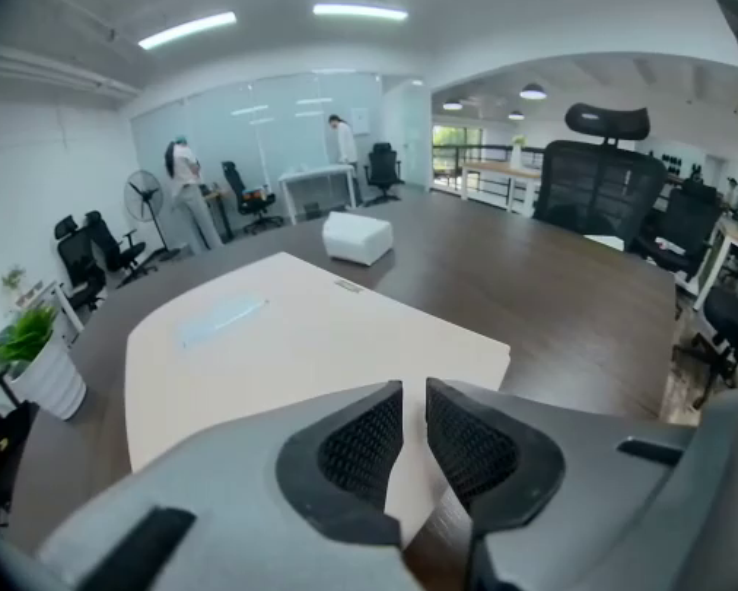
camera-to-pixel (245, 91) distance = 2.5 m
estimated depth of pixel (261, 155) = 3.1 m
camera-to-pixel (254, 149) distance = 3.1 m
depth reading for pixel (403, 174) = 4.9 m
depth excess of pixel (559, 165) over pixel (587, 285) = 0.4 m
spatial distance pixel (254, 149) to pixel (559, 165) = 4.1 m
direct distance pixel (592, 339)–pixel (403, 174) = 5.6 m
